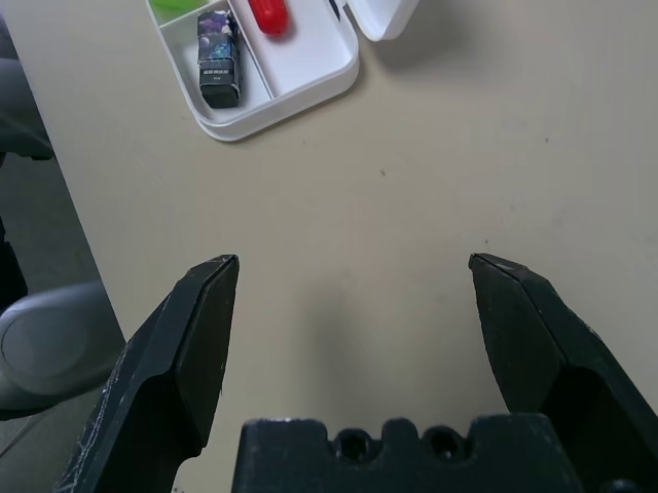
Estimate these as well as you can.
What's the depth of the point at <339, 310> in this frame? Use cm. I'd say 18.1 cm.
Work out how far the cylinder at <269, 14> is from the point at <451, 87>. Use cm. I'd say 9.4 cm.
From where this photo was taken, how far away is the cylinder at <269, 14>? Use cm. Somewhere near 19.4 cm.
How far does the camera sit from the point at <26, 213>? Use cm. The depth is 103.4 cm.
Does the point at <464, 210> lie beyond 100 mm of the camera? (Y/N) Y
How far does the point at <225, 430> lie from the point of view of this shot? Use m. Maybe 0.174 m.
